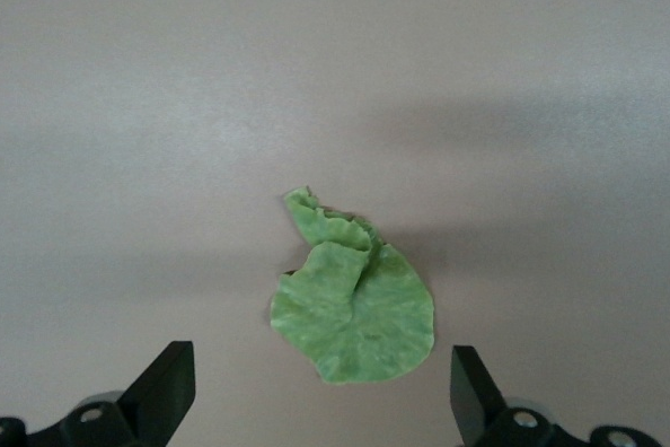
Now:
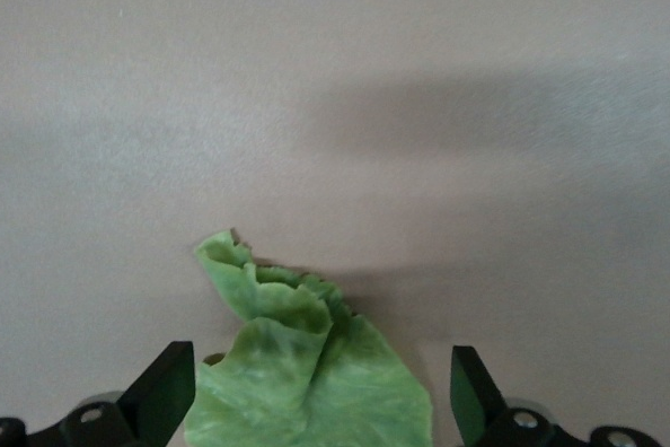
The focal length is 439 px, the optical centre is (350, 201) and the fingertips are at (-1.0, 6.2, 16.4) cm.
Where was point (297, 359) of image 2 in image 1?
[349, 268]
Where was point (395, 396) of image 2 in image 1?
[410, 299]
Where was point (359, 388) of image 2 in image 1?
[386, 292]
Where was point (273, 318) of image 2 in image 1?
[335, 242]
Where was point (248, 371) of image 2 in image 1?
[316, 277]
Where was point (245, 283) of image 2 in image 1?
[316, 220]
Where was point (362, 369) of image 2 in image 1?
[389, 277]
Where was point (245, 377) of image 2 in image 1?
[314, 281]
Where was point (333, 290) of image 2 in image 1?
[372, 227]
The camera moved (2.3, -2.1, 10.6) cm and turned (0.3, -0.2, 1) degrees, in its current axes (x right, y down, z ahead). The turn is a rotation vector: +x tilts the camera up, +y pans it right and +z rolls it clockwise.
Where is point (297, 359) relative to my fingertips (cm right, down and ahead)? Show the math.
Match in image 1: (349, 268)
Lens distortion: small
With the camera's turn undone = (349, 268) rotated by (-0.3, 0.2, -1) degrees = (352, 270)
Disparity in y = 270 - 359 = -89 px
Pixels from centre = 270 - 201 = 69 px
Depth = (focal length * move down - pixels from centre * move ahead) / disparity = (439 * (-2.1) - 69 * 10.6) / (-89) = (-921.9 - 731.4) / (-89) = -1653.3 / (-89) = 18.6 cm
Right of the camera = (x - centre x) * depth / focal length = (297 - 350) * 18.6 / 439 = -2.2 cm
Down from the camera = (y - centre y) * depth / focal length = (359 - 201) * 18.6 / 439 = 6.7 cm
Offset = (right, down, depth) - fingertips = (-2.2, 6.7, 18.6) - (-1.0, 6.2, 16.4) = (-1.2, 0.5, 2.2) cm
Is that point where the fingertips would close? no
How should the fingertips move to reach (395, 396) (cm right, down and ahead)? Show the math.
Match in image 1: (410, 299)
Lens distortion: small
With the camera's turn undone = (410, 299) rotated by (-0.3, 0.2, -1) degrees = (413, 300)
Disparity in y = 300 - 396 = -96 px
Pixels from centre = 300 - 201 = 99 px
Depth = (focal length * move down - pixels from centre * move ahead) / disparity = (439 * (-2.1) - 99 * 10.6) / (-96) = (-921.9 - 1049.4) / (-96) = -1971.3 / (-96) = 20.5 cm
Right of the camera = (x - centre x) * depth / focal length = (395 - 350) * 20.5 / 439 = 2.1 cm
Down from the camera = (y - centre y) * depth / focal length = (396 - 201) * 20.5 / 439 = 9.1 cm
Offset = (right, down, depth) - fingertips = (2.1, 9.1, 20.5) - (-1.0, 6.2, 16.4) = (3.1, 2.9, 4.1) cm
Is that point where the fingertips would close? no
